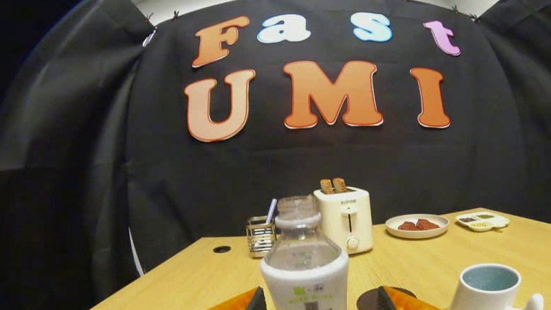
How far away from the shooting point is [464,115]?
0.708m

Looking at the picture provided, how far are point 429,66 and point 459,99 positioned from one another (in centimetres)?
19.9

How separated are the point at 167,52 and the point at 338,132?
0.940m

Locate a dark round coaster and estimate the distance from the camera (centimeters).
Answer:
(370, 302), 25.2 centimeters

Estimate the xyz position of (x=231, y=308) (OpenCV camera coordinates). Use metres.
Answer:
(-0.031, 0.097, 0.104)

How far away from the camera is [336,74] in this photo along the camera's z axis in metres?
0.795

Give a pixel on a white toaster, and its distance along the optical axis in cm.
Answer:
(346,217), 45.1 cm

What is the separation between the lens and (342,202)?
463 mm

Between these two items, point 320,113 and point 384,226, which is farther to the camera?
point 320,113

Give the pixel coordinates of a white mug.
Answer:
(491, 295)

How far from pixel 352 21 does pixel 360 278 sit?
109.2 cm

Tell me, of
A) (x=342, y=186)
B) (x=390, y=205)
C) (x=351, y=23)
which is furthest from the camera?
(x=351, y=23)

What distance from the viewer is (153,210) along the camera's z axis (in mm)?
820

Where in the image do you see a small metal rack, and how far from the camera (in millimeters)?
(261,236), 541 millimeters

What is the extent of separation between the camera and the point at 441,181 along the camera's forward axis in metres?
0.687

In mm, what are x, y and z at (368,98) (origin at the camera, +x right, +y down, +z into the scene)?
(312, -243, 763)

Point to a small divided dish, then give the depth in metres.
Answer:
[483, 220], 0.449 metres

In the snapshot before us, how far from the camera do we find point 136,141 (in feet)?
2.935

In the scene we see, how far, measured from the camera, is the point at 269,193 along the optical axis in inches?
30.61

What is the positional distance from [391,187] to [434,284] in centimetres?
48.8

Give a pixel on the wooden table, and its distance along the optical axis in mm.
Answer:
(196,284), 384 mm

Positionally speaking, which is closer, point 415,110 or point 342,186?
point 342,186

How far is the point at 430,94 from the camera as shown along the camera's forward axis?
737 mm
